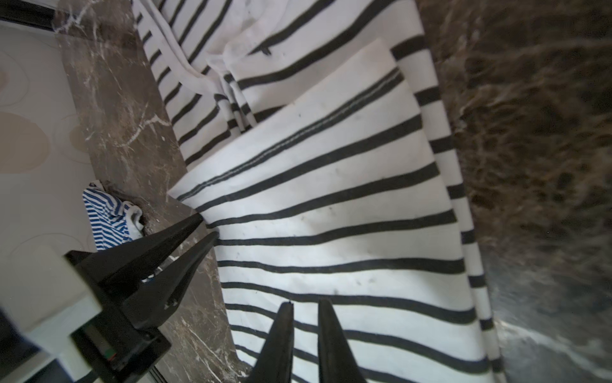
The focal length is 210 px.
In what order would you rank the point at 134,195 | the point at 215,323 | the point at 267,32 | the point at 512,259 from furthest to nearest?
the point at 134,195, the point at 215,323, the point at 267,32, the point at 512,259

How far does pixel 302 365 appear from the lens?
0.562 ft

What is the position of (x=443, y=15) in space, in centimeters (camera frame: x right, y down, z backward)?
(5.3, -6.2, -8.2)

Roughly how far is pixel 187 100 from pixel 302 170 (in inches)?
5.11

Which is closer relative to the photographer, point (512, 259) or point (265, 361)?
point (265, 361)

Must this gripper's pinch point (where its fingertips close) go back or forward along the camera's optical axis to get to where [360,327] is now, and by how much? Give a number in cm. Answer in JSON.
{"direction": "forward", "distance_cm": 3.5}

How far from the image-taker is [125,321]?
143mm

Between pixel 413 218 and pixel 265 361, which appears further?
pixel 413 218

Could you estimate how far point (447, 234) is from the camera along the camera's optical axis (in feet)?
0.300

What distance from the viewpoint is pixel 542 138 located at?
0.074 metres

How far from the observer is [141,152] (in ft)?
0.919

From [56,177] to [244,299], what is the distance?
554 mm

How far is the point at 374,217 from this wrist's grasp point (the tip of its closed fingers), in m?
0.052

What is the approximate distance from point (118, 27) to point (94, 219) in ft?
1.105

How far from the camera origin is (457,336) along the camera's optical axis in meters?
0.097

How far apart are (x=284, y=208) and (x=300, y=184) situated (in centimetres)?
2.0

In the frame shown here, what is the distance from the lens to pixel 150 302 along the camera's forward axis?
152 millimetres

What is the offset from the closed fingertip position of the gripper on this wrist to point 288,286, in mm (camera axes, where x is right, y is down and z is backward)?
(-12, 12, -56)

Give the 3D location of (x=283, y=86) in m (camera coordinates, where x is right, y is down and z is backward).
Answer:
(-0.011, -0.052, -0.115)

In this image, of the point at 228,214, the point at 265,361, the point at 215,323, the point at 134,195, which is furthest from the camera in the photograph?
the point at 134,195

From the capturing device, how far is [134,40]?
22.6 cm

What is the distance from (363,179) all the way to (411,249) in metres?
0.038

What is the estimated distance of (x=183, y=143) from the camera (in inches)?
7.84

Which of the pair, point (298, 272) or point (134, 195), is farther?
point (134, 195)

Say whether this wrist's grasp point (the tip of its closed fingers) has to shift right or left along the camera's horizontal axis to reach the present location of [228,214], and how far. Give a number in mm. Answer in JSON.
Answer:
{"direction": "left", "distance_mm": 60}

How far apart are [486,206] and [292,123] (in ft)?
0.293

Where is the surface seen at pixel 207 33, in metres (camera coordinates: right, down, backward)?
(-0.068, -0.101, -0.149)
